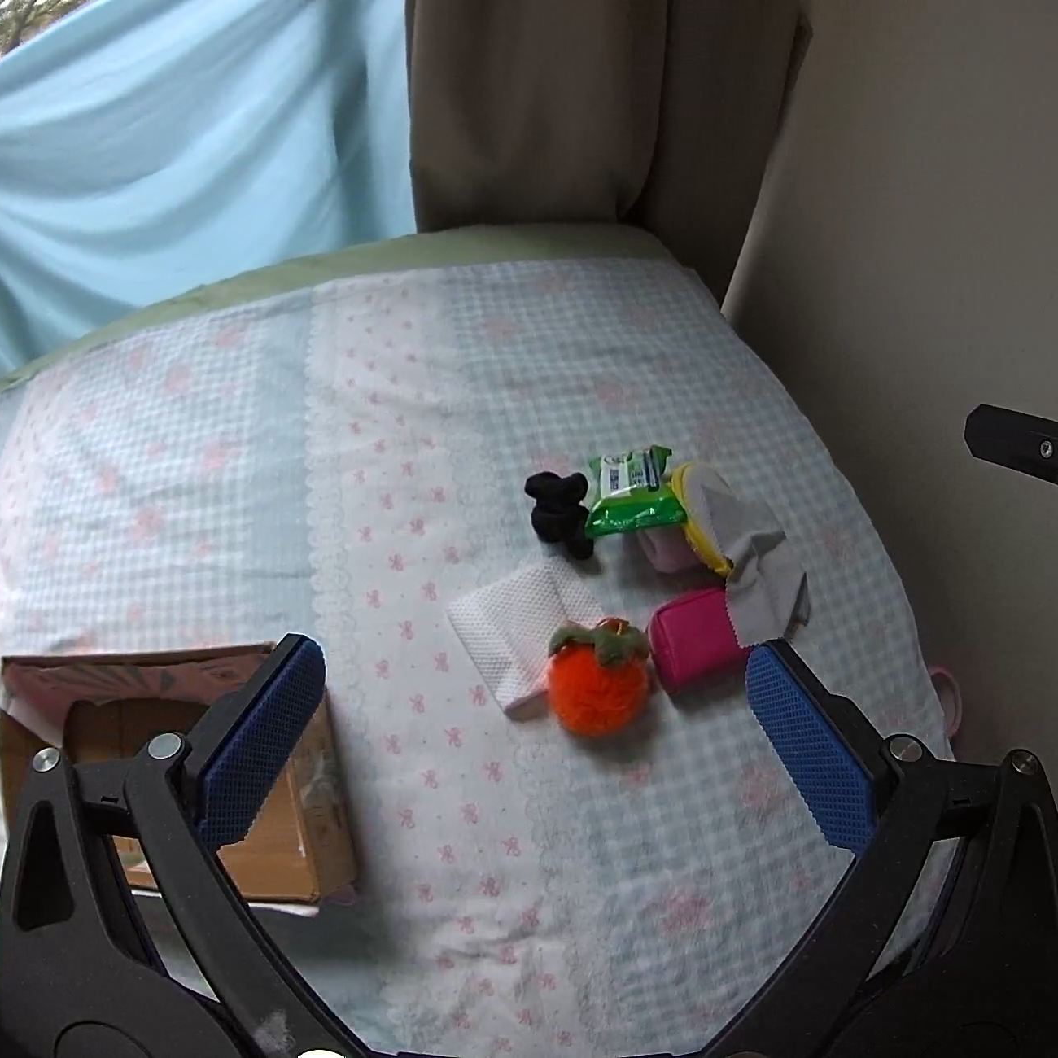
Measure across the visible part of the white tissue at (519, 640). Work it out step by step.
Real size ≈ 11.2 cm
Opposite edges: (475, 666), (595, 598)
Size in pixels = √((595 - 475)² + (666 - 598)²) = 138 px
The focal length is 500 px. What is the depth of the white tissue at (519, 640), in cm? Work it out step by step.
Distance from the camera = focal length × real size / size in pixels = 500 × 11.2 / 138 = 40.6 cm
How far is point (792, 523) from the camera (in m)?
0.450
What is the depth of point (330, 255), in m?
0.664
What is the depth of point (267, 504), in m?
0.436
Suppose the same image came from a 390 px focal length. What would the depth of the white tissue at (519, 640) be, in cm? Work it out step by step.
Distance from the camera = focal length × real size / size in pixels = 390 × 11.2 / 138 = 31.7 cm
